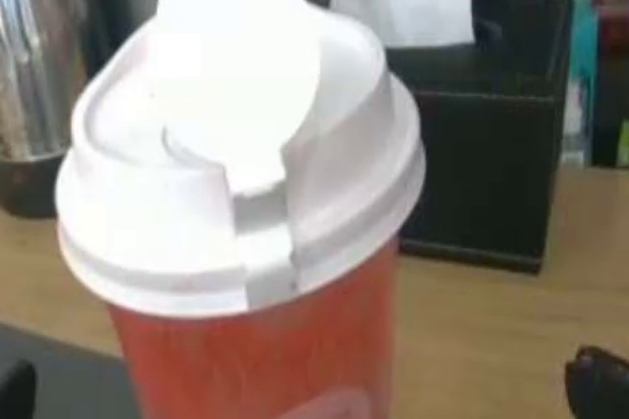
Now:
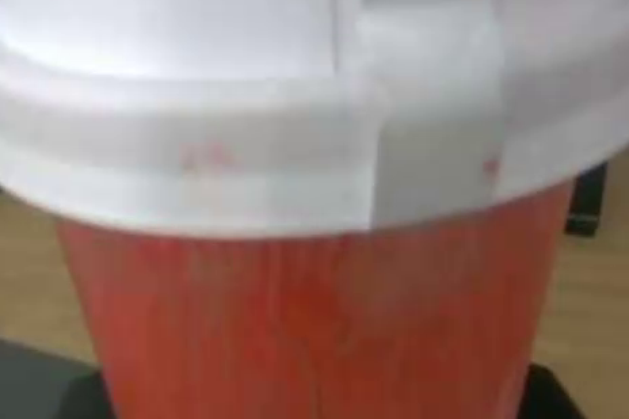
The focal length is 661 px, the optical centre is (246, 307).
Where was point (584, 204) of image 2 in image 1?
[530, 250]
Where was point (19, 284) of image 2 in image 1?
[67, 296]
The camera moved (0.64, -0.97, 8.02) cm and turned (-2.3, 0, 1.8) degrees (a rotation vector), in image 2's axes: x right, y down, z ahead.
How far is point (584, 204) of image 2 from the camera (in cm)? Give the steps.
In image 1: (530, 250)
Lens distortion: small, but non-square pixels can throw off triangulation
Estimated depth ≈ 32.8 cm
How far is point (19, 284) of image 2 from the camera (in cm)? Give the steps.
In image 1: (67, 296)
Lens distortion: small
With the camera's turn undone = (67, 296) rotated by (2.3, 0, -1.8) degrees = (66, 275)
Disparity in x = 66 − 19 = 47 px
Pixels from centre = 66 − 246 = -180 px
Depth = (focal length × move right − pixels from centre × move ahead) ÷ disparity = (661 × 0.64 − (-180) × 8.02) ÷ 47 = (423.04 − (-1443.6)) ÷ 47 = 1866.64 ÷ 47 = 39.7 cm
